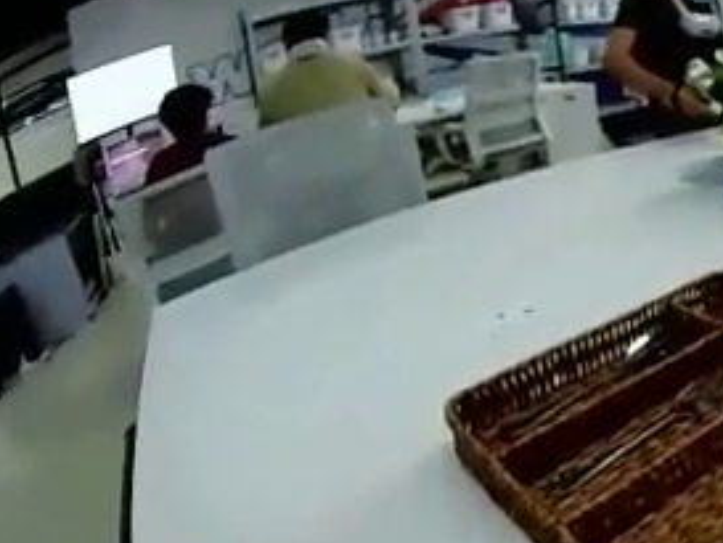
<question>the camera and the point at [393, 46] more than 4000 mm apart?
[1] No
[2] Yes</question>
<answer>[2]</answer>
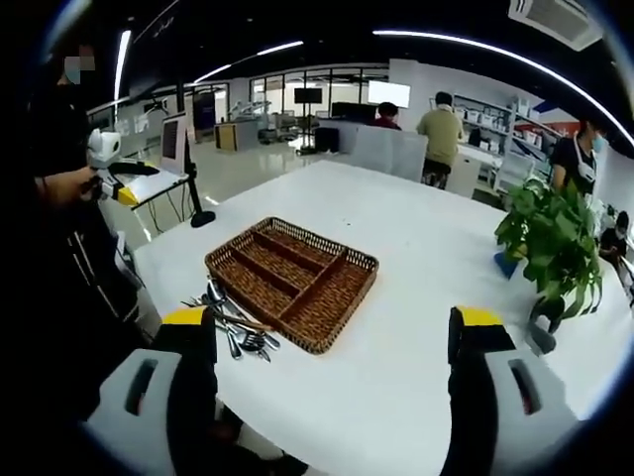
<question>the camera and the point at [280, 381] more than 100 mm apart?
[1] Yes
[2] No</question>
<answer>[1]</answer>
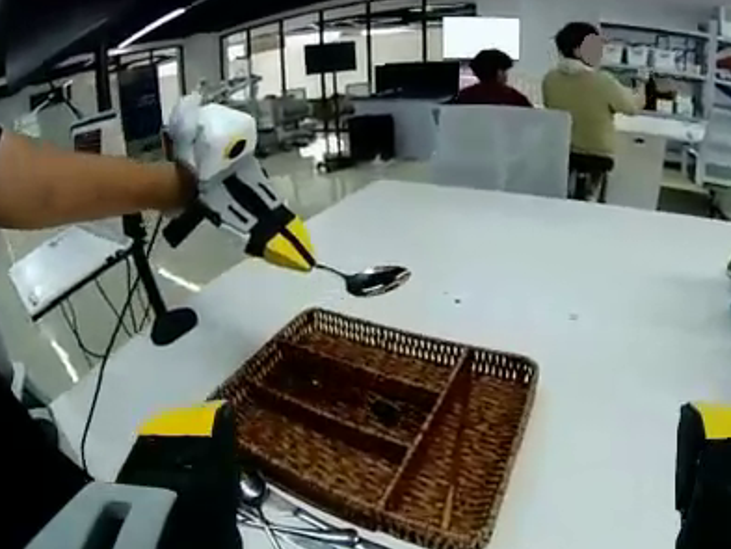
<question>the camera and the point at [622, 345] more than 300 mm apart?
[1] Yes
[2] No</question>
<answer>[1]</answer>
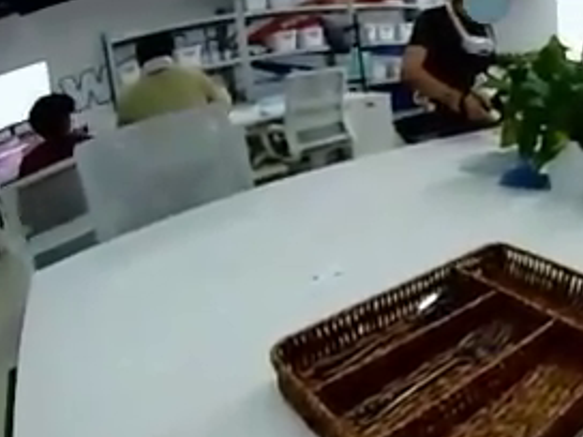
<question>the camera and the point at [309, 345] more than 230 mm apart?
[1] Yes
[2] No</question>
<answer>[1]</answer>
